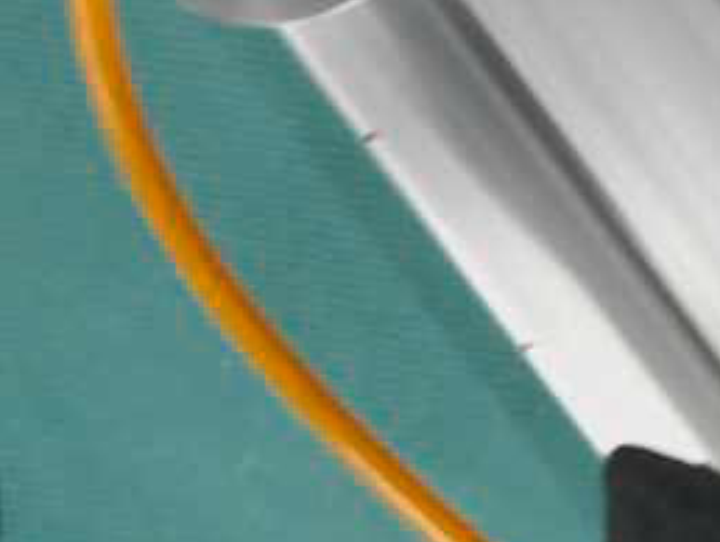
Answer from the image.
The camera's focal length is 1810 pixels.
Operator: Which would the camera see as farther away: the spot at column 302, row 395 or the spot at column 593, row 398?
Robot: The spot at column 593, row 398.
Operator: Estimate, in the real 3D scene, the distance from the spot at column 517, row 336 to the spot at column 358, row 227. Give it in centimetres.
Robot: About 3.5 cm.
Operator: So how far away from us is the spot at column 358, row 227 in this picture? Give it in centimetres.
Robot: About 23.3 cm.
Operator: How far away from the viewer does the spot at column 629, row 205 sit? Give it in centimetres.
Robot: About 20.1 cm.
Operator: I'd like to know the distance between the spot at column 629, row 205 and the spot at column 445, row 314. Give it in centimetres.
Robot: About 4.0 cm.
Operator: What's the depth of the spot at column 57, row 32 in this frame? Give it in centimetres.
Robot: About 23.2 cm.
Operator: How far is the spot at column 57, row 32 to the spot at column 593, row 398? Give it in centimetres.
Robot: About 8.3 cm.
